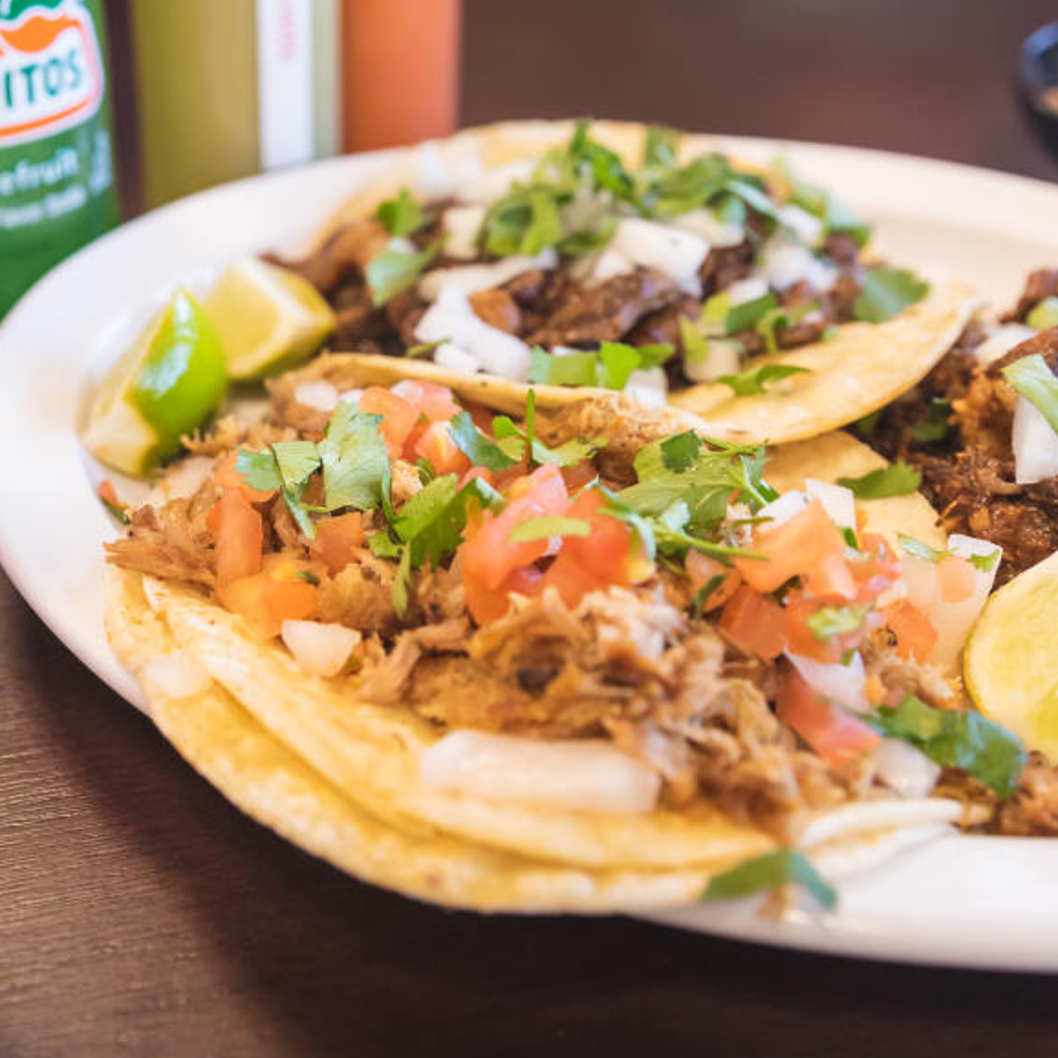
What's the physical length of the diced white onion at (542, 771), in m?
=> 0.028 m.
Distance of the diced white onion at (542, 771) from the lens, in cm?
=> Around 22.2 cm.
